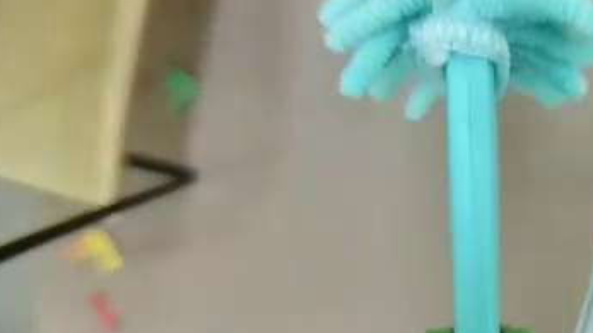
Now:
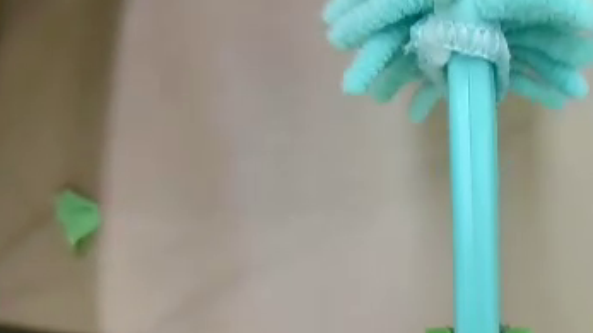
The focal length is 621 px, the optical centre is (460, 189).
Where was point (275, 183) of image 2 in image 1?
[324, 87]
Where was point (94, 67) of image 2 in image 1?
out of view
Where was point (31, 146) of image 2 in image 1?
[148, 28]
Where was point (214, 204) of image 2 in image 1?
[281, 93]
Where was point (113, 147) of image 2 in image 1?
[213, 41]
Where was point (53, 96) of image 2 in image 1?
out of view
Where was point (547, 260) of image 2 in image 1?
hidden
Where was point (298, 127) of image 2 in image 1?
[344, 53]
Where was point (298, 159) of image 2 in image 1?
[341, 74]
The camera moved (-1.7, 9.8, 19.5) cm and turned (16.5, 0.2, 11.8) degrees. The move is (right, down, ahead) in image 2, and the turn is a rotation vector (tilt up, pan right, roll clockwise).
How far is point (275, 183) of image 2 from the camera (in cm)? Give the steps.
In image 1: (324, 87)
Lens distortion: small
Without the rotation = (324, 87) rotated by (-16.5, -0.2, -11.8) degrees = (322, 296)
Disparity in y = 296 - 183 = 113 px
Pixels from centre = 296 - 189 = 107 px
Depth = (focal length * move down - pixels from centre * move ahead) / disparity = (621 * 9.8 - 107 * 19.5) / 113 = (6085.8 - 2086.5) / 113 = 3999.3 / 113 = 35.4 cm
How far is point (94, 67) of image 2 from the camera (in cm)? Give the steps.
In image 1: out of view, so can't triangulate
Depth by eye ~ 37.4 cm
